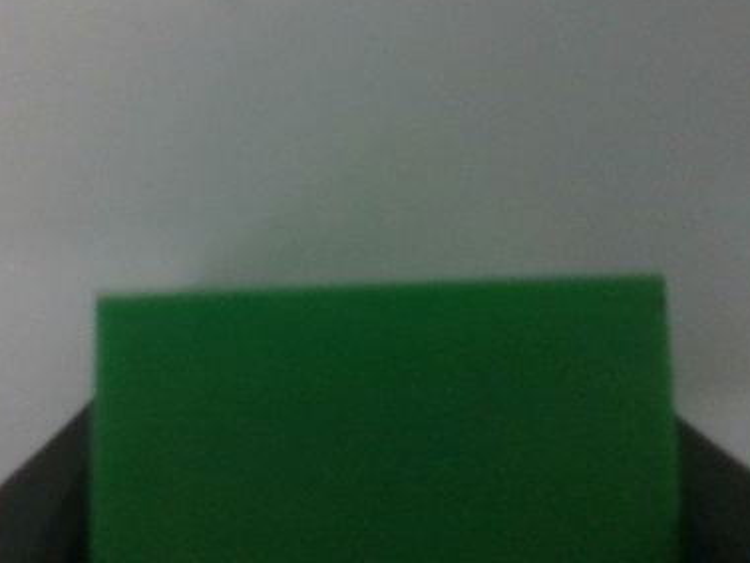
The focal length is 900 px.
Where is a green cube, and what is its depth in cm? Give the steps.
Pixel: (378, 422)
Edges: (94, 419), (673, 419)
Span in the image = 673 − 94 = 579 px
Real span ≈ 5.9 cm
Depth = focal length × real span / span in the image = 900 × 5.9 / 579 = 9.2 cm
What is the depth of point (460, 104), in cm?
14.0
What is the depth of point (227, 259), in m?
0.136
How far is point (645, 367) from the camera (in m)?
0.096
